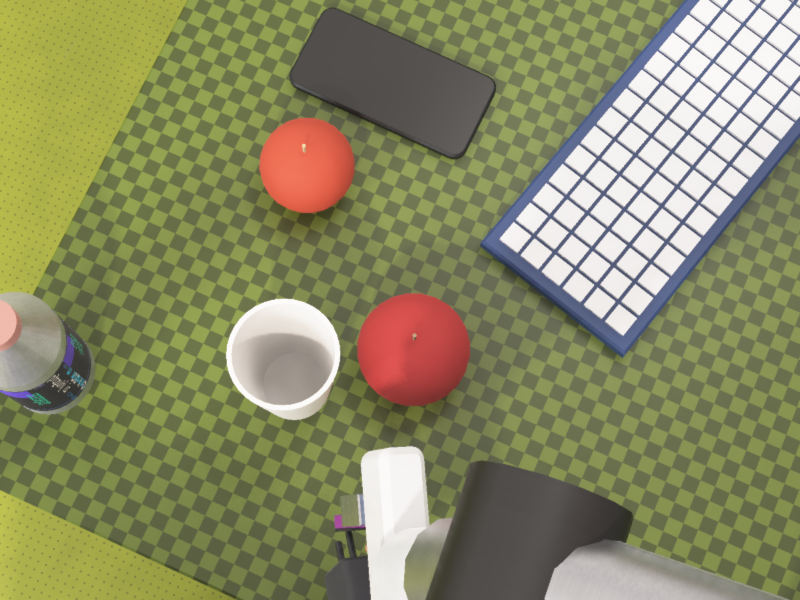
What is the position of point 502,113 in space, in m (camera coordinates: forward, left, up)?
(1.051, -0.076, 0.139)

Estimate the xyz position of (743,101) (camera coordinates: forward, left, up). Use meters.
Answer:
(1.037, -0.252, 0.146)

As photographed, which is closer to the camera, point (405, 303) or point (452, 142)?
point (405, 303)

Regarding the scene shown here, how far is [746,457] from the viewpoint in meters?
0.992

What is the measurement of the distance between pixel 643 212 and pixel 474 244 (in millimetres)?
123

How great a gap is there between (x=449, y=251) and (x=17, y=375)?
320 millimetres

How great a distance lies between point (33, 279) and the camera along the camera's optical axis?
185.9 centimetres

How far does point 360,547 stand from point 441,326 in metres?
0.166

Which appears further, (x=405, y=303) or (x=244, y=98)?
(x=244, y=98)

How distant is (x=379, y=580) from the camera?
2.526 feet

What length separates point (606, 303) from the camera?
1.000 metres

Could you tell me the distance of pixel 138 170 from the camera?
3.410 feet

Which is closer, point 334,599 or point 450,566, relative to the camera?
point 450,566

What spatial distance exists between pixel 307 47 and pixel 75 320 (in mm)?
264

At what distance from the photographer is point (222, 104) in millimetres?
1052

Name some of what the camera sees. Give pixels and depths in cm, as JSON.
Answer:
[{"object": "phone", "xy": [393, 83], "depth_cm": 104.8}, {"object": "cup", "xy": [284, 357], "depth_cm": 100.3}]

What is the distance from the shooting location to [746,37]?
3.440 ft

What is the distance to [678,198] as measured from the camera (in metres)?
1.019
